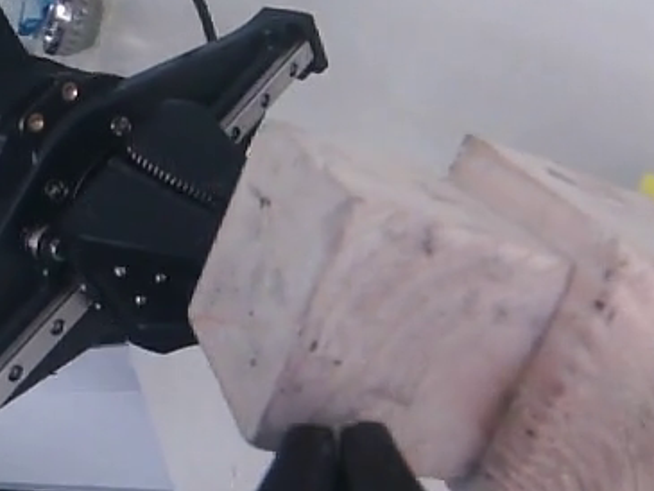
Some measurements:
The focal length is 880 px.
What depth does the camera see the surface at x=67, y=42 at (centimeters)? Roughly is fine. About 139 centimeters
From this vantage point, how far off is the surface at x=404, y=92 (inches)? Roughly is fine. About 22 inches
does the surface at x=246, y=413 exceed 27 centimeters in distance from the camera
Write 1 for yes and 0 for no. 0
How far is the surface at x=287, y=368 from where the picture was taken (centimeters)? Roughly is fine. About 12 centimeters
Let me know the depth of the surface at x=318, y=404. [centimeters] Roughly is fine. About 13 centimeters
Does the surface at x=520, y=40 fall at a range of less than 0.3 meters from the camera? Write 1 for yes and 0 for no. 0
